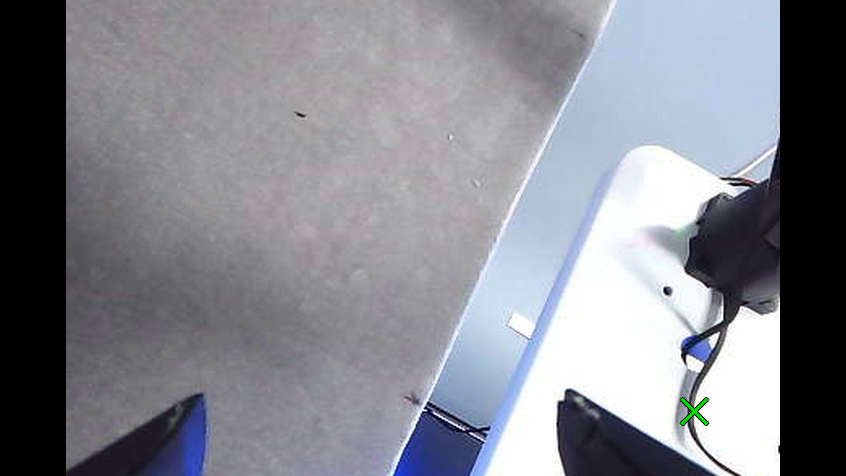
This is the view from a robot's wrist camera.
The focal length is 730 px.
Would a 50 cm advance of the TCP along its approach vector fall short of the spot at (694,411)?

No.

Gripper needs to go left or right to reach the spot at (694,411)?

right

